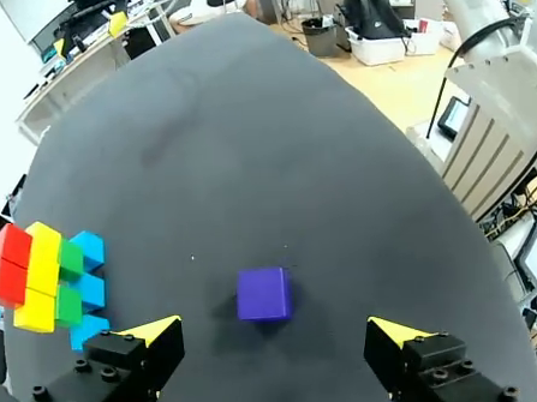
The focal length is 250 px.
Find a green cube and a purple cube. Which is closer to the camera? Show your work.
Green cube: at (72, 262), depth ≈ 17.8 cm
Purple cube: at (262, 288), depth ≈ 14.9 cm
Compare the depths: 14.9 < 17.8
Closer to the camera: purple cube
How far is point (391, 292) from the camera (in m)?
0.158
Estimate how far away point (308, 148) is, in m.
0.226
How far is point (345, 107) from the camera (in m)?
0.240
